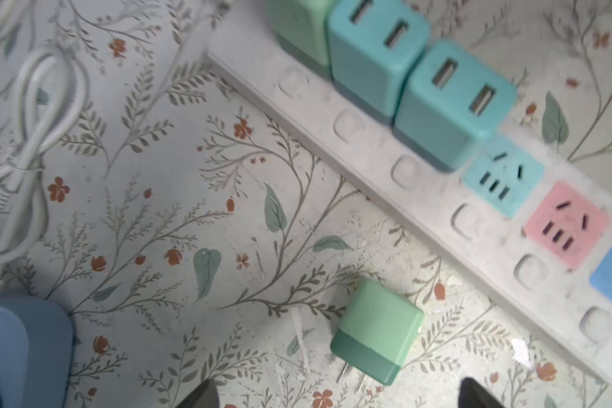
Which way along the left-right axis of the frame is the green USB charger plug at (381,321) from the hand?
right
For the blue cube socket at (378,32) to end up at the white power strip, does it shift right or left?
right
